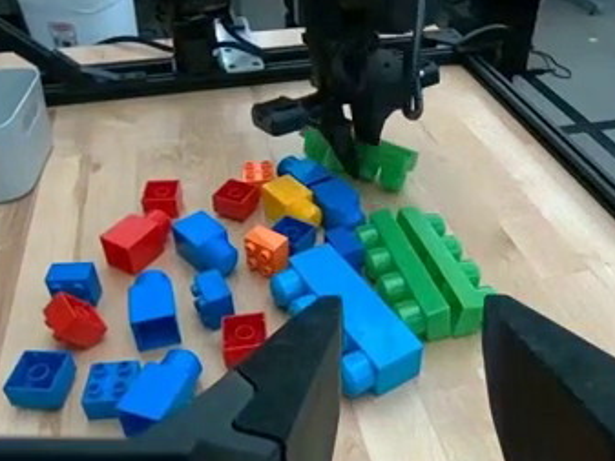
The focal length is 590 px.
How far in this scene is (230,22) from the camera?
2.521 ft

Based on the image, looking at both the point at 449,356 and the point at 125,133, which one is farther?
the point at 125,133

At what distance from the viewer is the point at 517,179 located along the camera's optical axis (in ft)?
1.968

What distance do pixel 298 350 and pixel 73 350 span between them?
0.408m

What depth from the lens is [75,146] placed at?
67.3 centimetres

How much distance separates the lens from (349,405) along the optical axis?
403 mm

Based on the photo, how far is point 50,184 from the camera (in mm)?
616

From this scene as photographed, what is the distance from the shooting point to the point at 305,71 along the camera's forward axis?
782mm

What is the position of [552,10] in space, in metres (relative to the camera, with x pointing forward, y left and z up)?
(3.390, -1.465, 1.321)

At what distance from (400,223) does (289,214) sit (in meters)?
0.098

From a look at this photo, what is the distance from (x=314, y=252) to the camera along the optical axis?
473mm

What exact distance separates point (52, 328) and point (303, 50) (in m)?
0.523

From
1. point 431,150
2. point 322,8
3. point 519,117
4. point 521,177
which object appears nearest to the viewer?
point 322,8

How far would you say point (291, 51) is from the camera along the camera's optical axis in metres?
0.809

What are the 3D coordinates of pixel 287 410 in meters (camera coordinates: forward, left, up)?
(0.066, 0.002, -0.020)

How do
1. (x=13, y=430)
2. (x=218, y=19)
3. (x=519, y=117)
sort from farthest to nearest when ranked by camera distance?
(x=218, y=19) → (x=519, y=117) → (x=13, y=430)

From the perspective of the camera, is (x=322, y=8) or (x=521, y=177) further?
(x=521, y=177)

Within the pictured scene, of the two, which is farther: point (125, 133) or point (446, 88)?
point (446, 88)

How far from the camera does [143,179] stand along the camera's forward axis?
618 mm

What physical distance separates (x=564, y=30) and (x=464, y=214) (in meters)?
3.070

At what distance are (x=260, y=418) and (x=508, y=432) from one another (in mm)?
45

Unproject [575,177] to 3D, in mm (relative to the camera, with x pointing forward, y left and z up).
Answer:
(599, -282, 55)
